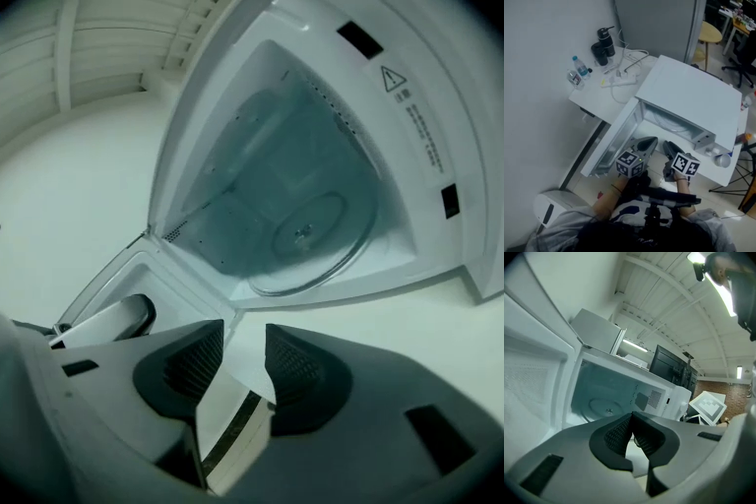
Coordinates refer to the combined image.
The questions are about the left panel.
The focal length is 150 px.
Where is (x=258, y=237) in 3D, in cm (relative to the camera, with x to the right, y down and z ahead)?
(1.6, -3.9, 37.8)

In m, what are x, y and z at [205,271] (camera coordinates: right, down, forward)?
(-0.093, 0.039, 0.289)

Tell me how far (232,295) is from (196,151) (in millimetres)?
270

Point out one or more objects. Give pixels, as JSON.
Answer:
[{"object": "clear glass turntable plate", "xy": [313, 241]}]

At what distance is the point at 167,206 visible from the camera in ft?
0.549

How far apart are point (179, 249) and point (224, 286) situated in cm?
11.8

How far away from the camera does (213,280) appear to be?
0.968 ft

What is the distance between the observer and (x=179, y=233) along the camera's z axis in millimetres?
269

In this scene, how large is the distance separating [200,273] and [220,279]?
4.3 cm

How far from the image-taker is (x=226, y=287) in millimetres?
309

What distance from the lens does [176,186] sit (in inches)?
5.48

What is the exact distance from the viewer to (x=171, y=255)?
254 mm

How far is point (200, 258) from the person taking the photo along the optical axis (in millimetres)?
289

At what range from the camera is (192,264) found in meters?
0.275

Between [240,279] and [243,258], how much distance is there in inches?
1.92
